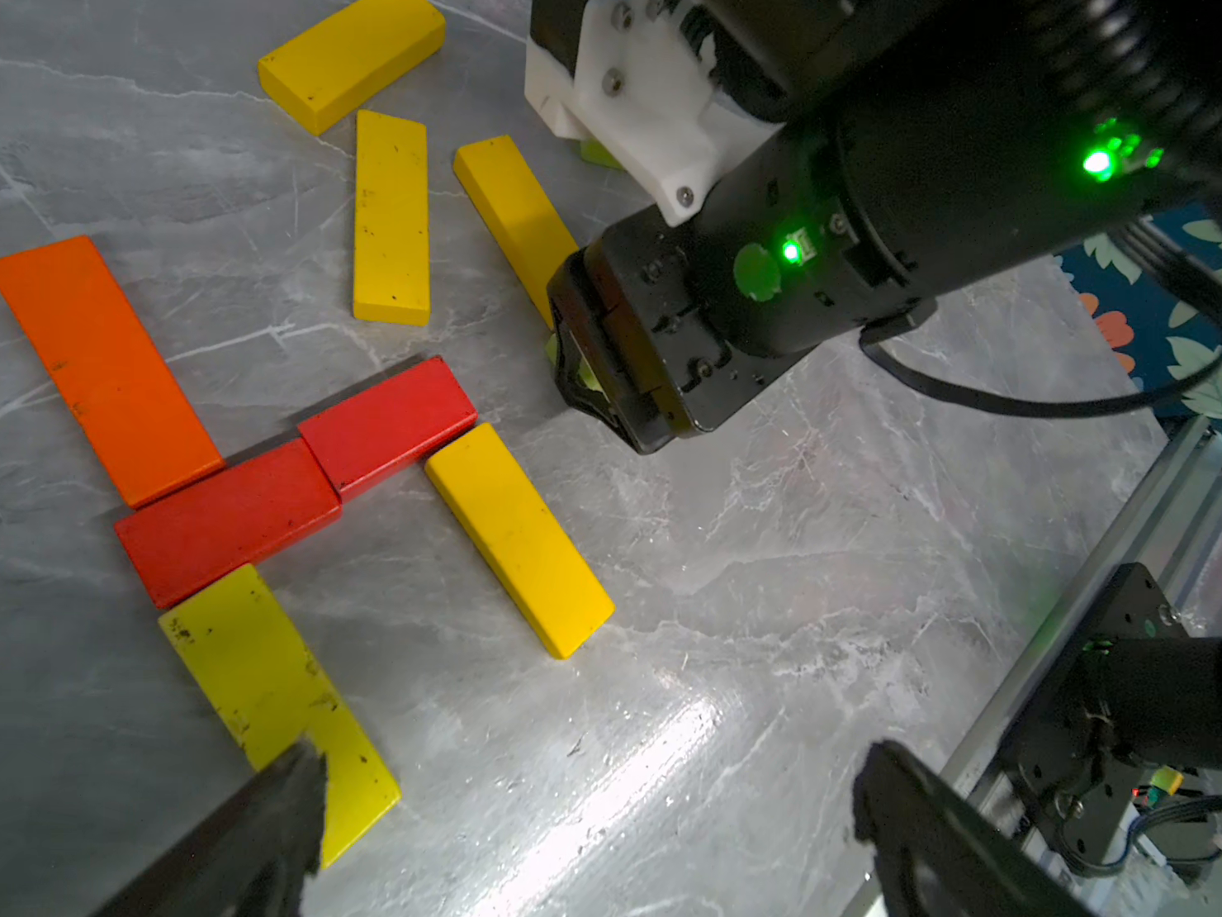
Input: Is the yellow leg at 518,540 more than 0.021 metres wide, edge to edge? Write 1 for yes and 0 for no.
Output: 1
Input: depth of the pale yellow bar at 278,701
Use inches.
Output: 7.0 inches
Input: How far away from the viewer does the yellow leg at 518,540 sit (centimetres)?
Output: 21.9 centimetres
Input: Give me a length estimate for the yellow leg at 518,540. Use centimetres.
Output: 9.0 centimetres
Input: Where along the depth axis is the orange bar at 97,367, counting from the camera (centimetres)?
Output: 18.2 centimetres
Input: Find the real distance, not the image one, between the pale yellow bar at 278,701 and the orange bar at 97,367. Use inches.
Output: 4.7 inches
